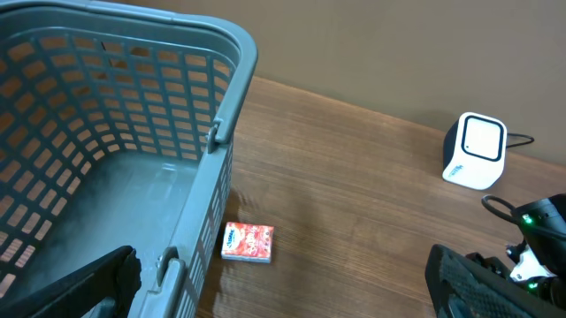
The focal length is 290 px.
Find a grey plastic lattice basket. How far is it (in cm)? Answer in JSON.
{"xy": [126, 75], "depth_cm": 37.2}
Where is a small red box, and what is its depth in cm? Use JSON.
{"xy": [248, 238], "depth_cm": 43.0}
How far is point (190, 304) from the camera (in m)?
0.31
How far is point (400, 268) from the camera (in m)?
0.45
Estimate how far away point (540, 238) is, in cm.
28.1
